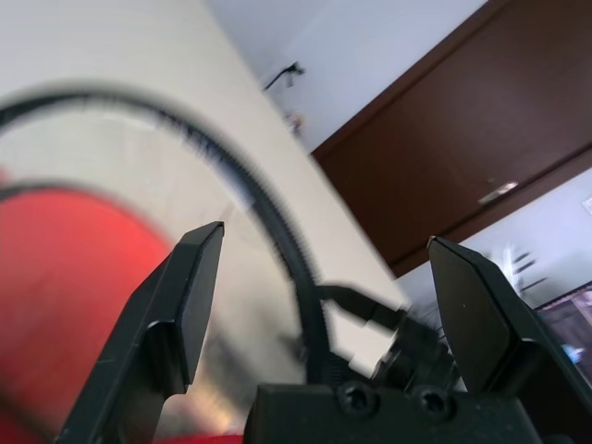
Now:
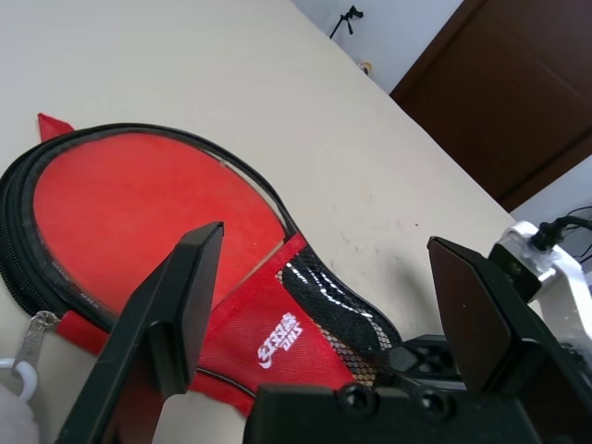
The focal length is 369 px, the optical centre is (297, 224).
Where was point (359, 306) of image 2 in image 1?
hidden
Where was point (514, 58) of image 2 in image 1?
[422, 144]
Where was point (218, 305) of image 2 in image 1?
hidden
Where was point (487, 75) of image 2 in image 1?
[400, 153]
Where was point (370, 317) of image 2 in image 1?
hidden
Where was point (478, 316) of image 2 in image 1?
on the gripper
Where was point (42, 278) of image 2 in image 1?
out of view
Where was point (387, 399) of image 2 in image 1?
on the gripper
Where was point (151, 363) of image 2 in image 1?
on the gripper
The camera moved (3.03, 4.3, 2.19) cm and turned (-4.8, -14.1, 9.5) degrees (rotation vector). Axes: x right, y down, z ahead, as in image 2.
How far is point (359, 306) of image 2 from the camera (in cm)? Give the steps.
Match in image 1: hidden, so can't triangulate
Estimated depth ≈ 28.6 cm
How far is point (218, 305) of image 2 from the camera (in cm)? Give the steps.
Match in image 1: hidden, so can't triangulate
Estimated depth ≈ 23.5 cm
